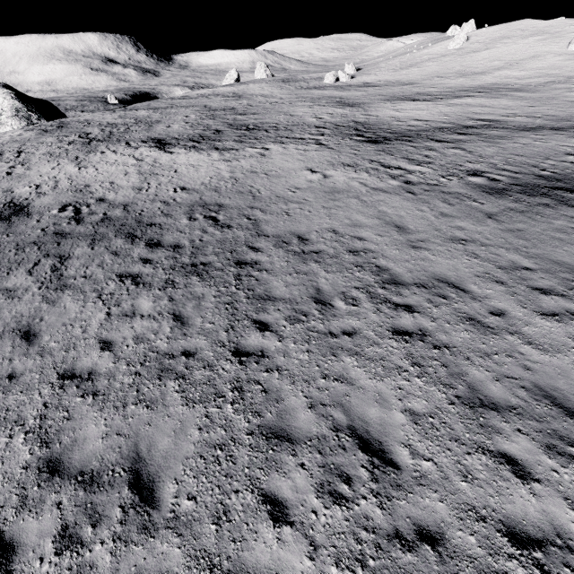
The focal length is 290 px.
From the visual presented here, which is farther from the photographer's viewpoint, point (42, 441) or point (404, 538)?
point (42, 441)

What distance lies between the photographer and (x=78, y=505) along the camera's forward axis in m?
4.78

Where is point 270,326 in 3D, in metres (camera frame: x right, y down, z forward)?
(-0.45, 1.06, 7.82)

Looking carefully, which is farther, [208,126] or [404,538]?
[208,126]

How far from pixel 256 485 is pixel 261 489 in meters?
0.10

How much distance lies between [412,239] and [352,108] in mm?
36051

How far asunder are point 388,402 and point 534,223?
36.0 ft

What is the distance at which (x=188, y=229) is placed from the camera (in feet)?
41.8

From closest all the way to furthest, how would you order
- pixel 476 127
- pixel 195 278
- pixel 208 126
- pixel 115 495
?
pixel 115 495 < pixel 195 278 < pixel 476 127 < pixel 208 126

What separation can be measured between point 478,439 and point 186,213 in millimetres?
13766

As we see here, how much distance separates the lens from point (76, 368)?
276 inches

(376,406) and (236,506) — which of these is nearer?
(236,506)

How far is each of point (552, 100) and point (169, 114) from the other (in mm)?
50179

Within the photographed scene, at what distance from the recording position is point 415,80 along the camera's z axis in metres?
56.5

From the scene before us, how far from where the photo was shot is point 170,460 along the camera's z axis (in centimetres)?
526

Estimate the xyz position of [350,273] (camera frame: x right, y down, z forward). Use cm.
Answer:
(210, -43, 953)

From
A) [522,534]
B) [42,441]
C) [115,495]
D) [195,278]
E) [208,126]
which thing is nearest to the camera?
[522,534]

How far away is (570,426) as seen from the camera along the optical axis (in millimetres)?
5402

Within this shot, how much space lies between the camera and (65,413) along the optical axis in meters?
6.09

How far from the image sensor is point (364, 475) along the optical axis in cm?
492

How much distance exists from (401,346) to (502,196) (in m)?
11.8

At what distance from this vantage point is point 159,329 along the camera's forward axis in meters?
7.91

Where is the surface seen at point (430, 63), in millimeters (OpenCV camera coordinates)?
(31692, -49267, 63188)
